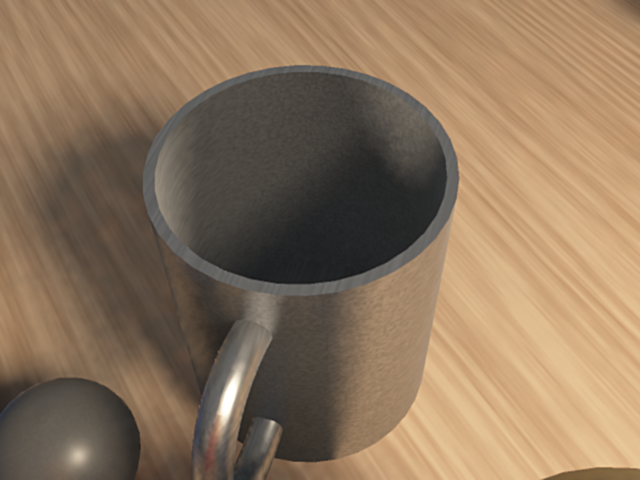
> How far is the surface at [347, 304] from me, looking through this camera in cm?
17.5 centimetres
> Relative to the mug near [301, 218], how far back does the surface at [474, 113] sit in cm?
7.5 centimetres
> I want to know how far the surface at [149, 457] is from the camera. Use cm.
24.4 centimetres
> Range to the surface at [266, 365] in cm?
19.6 centimetres
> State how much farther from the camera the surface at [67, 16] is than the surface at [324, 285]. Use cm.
22.1 centimetres
